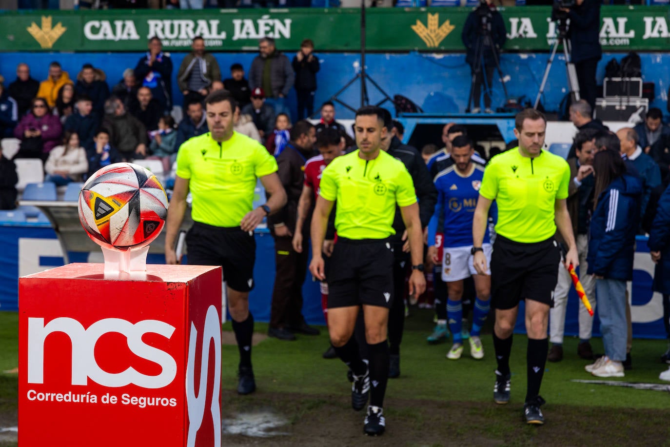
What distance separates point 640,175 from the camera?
7.04m

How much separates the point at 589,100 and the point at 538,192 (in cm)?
734

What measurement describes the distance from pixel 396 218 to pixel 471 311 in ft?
9.70

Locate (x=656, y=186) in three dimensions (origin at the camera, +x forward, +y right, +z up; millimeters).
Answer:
(7641, 3075, 357)

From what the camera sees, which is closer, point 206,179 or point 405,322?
point 206,179

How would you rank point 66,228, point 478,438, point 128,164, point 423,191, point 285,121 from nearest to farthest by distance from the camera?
point 128,164, point 478,438, point 423,191, point 66,228, point 285,121

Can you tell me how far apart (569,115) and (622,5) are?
273 cm

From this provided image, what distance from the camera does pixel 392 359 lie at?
6465mm

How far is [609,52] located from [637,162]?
688cm

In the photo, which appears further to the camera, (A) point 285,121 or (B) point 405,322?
(A) point 285,121

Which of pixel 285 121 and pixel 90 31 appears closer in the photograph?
pixel 285 121

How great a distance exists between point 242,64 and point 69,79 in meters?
3.15

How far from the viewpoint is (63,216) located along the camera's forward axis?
8.27 meters

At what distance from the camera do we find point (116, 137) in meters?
13.0

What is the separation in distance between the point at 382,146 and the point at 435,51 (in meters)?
8.48

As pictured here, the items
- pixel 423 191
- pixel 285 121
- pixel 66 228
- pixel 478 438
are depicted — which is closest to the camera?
pixel 478 438

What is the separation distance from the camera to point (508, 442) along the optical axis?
486 cm

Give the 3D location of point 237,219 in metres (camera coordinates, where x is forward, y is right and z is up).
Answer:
(5.64, -0.69, 0.03)

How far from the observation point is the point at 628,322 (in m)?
6.96

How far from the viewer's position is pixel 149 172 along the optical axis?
10.3 feet

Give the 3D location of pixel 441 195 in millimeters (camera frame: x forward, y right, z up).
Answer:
(7211, 957, 253)

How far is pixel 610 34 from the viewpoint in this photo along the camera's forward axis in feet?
44.7

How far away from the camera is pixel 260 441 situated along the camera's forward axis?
4.85m
